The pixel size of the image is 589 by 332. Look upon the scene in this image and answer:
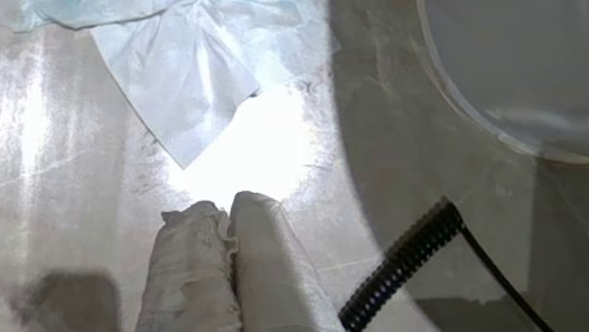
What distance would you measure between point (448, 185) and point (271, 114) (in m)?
0.158

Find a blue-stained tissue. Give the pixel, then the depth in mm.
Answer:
[177,29], 590 mm

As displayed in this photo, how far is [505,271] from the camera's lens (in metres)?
0.640

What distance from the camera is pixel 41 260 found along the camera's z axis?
22.04 inches

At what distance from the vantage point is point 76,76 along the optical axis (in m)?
0.582

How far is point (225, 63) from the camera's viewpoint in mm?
598

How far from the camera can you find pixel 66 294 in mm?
561

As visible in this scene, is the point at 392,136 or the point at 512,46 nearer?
the point at 512,46

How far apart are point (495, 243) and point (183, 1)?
325mm

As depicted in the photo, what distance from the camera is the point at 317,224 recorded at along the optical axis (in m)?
0.609

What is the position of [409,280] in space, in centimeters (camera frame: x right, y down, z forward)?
(9.2, 9.6, 62.3)

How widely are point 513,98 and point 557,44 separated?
0.089m

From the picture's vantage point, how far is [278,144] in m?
0.609

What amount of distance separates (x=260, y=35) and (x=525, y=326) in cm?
32.9

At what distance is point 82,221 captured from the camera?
570mm

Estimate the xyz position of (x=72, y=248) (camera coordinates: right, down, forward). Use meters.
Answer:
(-0.181, 0.065, 0.566)

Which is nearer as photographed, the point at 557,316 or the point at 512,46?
the point at 512,46
